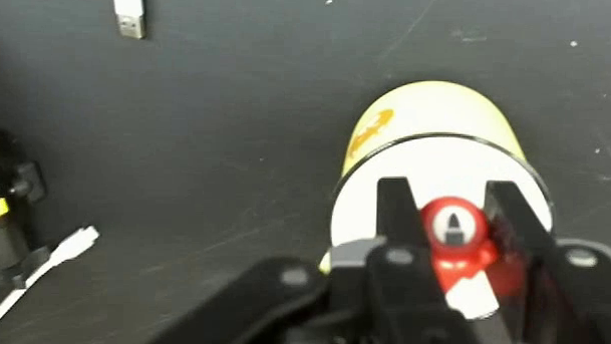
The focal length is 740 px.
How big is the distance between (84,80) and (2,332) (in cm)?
18.9

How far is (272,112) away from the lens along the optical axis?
39.1 cm

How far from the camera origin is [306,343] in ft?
0.389

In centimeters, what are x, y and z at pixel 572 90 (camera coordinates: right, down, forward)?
(13.4, -4.1, 36.6)

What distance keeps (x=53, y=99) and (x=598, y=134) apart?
290 mm

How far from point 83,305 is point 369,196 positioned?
0.240 m

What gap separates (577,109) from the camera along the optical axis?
0.370 m

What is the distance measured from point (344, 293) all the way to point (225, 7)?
0.876 feet

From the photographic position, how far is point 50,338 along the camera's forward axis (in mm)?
478

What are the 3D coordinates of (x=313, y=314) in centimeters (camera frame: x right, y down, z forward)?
(0.1, 2.3, 11.9)

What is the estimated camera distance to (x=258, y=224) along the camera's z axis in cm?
42.3

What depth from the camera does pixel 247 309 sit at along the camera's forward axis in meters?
0.113

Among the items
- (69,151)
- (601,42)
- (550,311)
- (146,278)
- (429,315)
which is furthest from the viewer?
(146,278)

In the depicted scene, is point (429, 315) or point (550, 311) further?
point (550, 311)

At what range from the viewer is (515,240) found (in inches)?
5.68

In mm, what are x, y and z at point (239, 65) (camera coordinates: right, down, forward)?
(-34, -55, 381)

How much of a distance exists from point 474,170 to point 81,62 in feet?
0.718

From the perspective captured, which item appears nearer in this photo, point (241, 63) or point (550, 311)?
point (550, 311)

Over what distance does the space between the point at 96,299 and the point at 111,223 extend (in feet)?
0.189

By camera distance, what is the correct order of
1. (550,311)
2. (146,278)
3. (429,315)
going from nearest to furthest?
(429,315)
(550,311)
(146,278)

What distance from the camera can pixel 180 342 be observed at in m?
0.105

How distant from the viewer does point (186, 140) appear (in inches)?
15.93

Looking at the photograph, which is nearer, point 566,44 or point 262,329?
point 262,329
